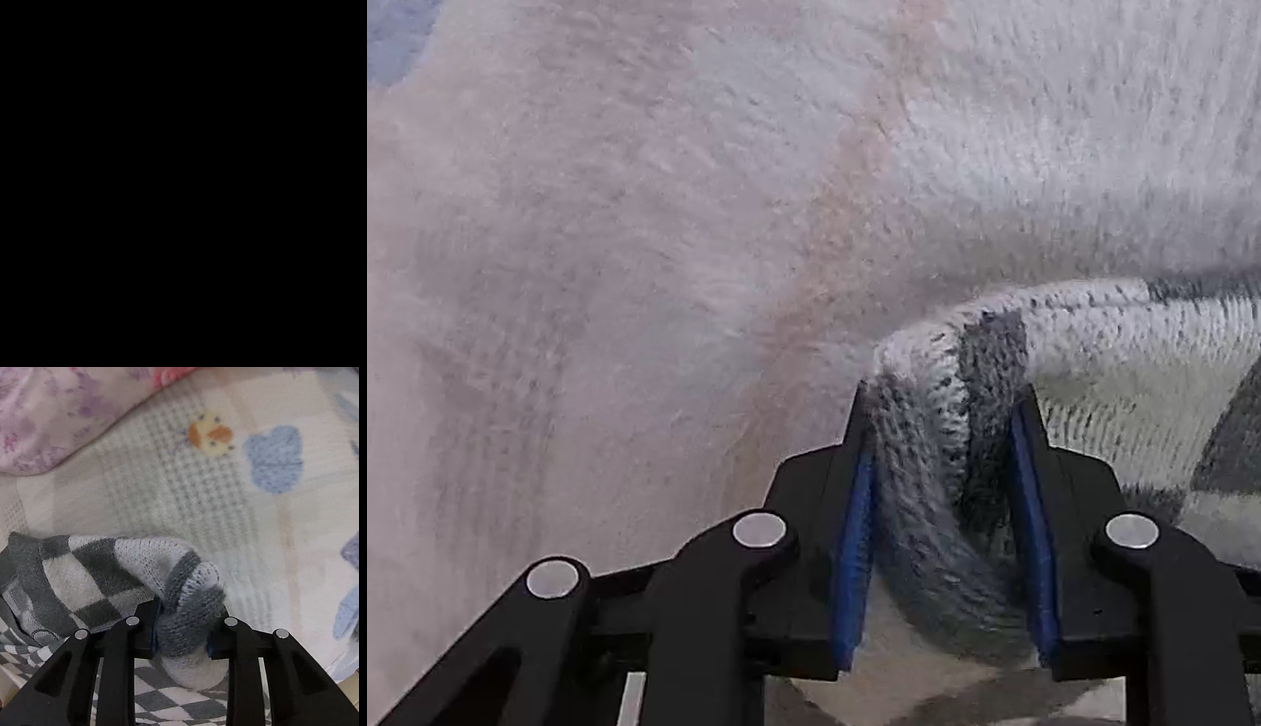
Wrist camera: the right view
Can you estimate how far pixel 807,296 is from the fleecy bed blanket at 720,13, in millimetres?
88 mm
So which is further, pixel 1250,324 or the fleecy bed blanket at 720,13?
the fleecy bed blanket at 720,13
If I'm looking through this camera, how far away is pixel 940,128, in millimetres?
174 mm
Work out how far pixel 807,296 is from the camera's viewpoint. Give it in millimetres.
188 mm
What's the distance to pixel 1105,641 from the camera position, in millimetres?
64 mm
